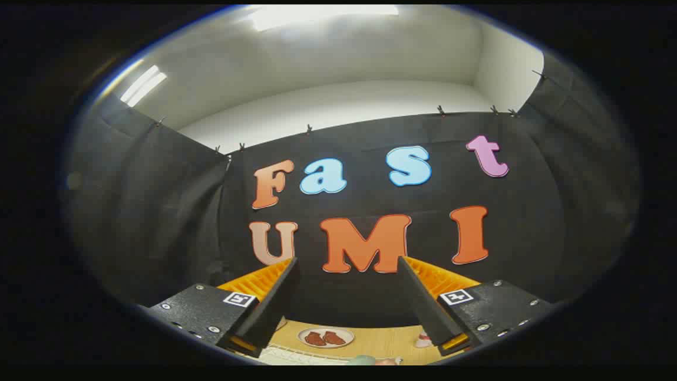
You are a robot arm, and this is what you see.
Prompt: Say the depth of the surface at (304, 51). Measure in cm. Leave out the unit.
Response: 119.5

Prompt: In this image, is the surface at (398, 158) over 200 centimeters away from the camera?
Response: no

Prompt: The surface at (257, 214) is further than the surface at (321, 259) by how much, in cm? Leave out the unit.
Response: 17.8

Prompt: distance from camera to the surface at (365, 190), in cm? Leave out the unit.
Response: 78.4

Prompt: Of the surface at (237, 174) and the surface at (291, 192), which is a longer way from the camera?
Response: surface at (237, 174)

